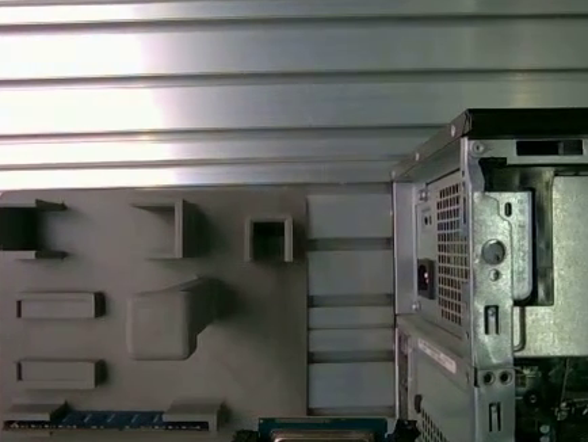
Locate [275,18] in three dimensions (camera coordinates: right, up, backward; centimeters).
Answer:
(-1.3, 14.6, -39.2)

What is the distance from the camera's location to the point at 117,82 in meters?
0.390

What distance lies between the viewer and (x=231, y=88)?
0.389 m

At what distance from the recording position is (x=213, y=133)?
1.273ft

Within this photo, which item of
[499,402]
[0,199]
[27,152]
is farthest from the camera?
[27,152]

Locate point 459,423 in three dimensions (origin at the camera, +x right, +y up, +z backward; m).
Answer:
(0.072, -0.087, -0.228)

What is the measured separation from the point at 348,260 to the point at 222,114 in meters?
0.138

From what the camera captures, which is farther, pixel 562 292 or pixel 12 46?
pixel 12 46

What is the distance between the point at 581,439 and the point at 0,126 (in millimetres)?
465

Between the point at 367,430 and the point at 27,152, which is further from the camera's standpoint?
the point at 27,152

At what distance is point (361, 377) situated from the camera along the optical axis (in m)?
0.378

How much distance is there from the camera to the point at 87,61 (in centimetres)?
39.1

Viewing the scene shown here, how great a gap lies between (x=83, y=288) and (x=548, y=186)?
11.90 inches

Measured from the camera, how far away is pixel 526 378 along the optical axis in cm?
35.7

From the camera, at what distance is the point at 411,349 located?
322mm

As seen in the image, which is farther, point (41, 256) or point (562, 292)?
point (41, 256)

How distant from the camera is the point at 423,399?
294 mm

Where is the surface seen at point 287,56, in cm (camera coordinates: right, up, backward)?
(-0.4, 11.8, -39.0)

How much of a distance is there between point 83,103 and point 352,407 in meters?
0.292

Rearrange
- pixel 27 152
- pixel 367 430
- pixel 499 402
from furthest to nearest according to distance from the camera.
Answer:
pixel 27 152, pixel 499 402, pixel 367 430

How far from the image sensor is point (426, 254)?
34.4 centimetres

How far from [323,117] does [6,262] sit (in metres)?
0.248

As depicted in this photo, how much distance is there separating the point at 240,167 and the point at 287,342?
0.421 feet
